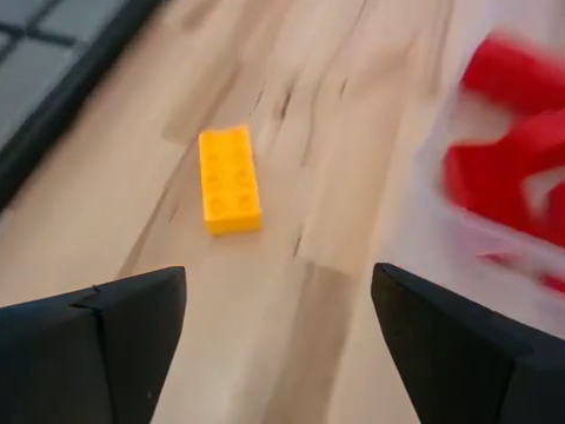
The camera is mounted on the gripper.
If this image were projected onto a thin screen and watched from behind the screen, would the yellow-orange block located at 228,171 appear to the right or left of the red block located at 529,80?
right
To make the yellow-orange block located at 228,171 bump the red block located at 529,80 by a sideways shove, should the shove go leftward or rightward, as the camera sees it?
rightward
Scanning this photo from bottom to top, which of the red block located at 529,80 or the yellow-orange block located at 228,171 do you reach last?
the red block
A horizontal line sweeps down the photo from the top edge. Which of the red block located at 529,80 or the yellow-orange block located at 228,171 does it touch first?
the red block
